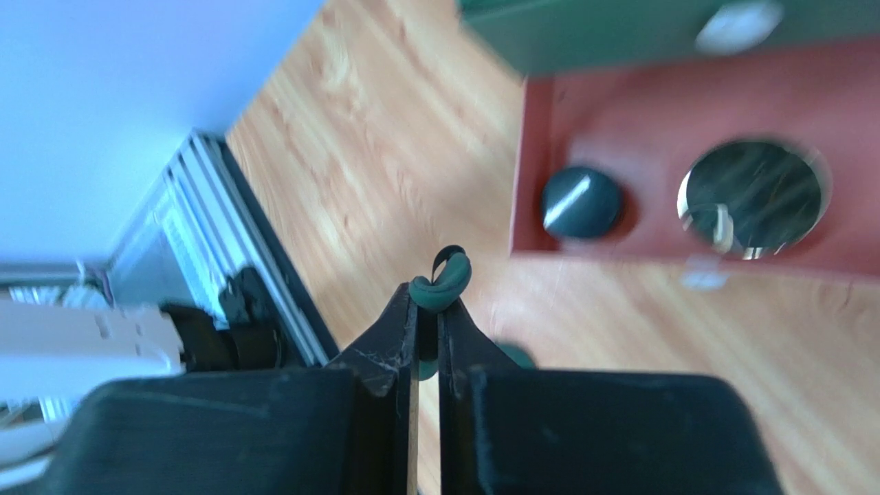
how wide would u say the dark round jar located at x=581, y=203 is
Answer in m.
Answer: 0.046
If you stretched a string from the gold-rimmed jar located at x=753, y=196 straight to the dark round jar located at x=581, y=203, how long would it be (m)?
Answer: 0.080
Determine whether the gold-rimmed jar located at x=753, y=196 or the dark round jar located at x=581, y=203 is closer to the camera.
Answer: gold-rimmed jar
